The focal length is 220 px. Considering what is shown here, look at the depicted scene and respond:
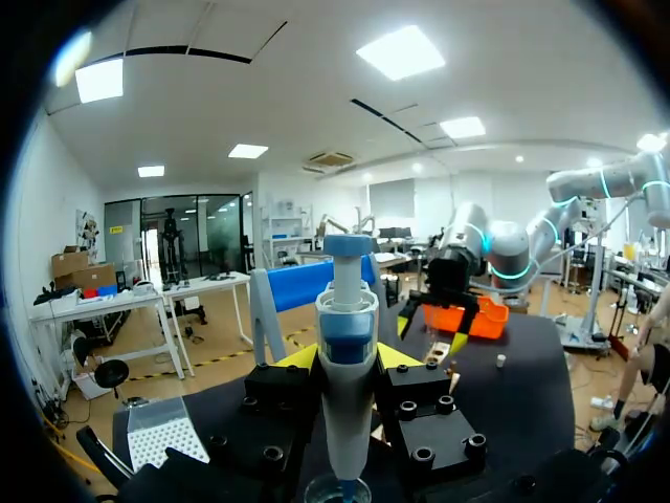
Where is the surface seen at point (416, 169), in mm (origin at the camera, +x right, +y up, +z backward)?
(1692, 2212, -4824)

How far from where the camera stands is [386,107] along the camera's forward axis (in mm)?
2242

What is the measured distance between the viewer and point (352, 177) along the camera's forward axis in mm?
5644

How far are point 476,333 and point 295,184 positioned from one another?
540.1cm

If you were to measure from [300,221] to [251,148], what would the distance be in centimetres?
243.9

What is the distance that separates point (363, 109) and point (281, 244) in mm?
3421

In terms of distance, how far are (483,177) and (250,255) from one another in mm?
6350

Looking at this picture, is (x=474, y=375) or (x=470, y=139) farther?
(x=470, y=139)

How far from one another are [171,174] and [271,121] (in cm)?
295.5

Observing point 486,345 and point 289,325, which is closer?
point 486,345

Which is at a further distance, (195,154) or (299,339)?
(195,154)

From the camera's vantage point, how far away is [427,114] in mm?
2344

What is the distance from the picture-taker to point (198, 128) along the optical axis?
6.981 feet

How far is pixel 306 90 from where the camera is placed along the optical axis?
1841 mm

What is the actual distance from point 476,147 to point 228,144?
418.1cm

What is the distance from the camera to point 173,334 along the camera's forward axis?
2.043 m

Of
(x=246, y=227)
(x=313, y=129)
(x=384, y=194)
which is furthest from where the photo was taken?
(x=384, y=194)

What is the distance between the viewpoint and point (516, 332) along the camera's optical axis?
545mm

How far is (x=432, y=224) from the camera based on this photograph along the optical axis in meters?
5.420

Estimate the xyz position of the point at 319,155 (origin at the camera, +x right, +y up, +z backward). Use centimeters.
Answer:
(-50.3, 208.0, -400.3)

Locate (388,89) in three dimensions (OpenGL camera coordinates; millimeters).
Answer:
(468, 1854, -1838)

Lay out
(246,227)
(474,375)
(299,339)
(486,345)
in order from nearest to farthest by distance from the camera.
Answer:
1. (474,375)
2. (486,345)
3. (299,339)
4. (246,227)

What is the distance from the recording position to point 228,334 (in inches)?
86.85
